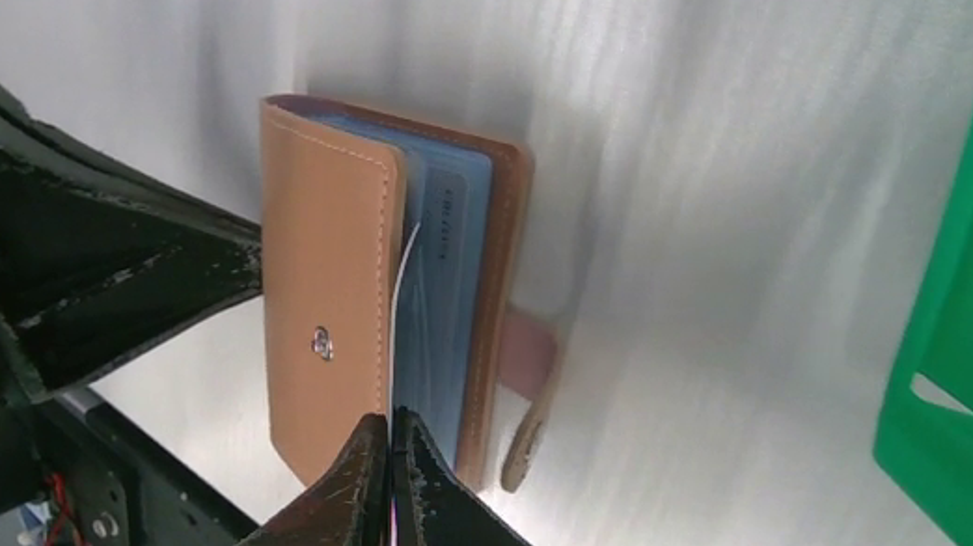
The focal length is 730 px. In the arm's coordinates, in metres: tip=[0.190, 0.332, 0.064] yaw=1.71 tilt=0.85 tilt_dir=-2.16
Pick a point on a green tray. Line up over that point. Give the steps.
Green tray: at (944, 416)
Spot straight below the gripper: (505, 366)
Error right in the picture ≈ 0.087 m
Error up in the picture ≈ 0.024 m (measured parallel to the ground, though from here the point appears below the landing spot)
Picture right, in the arm's axes = (cos(yaw), sin(yaw)) = (cos(1.71), sin(1.71)) = (-0.139, 0.990)
Picture up, in the arm's axes = (-sin(yaw), cos(yaw)) = (-0.990, -0.139)
Move = error right × picture right + error up × picture up = 0.087 × (-0.139, 0.990) + 0.024 × (-0.990, -0.139) = (-0.036, 0.083) m
Goal = tip + move = (0.190, 0.332) + (-0.036, 0.083) = (0.154, 0.415) m
Distance to move = √((-0.036)² + 0.083²) = 0.090 m
Lined up before the move (within 0.02 m)? 0.090 ≥ 0.02, so no
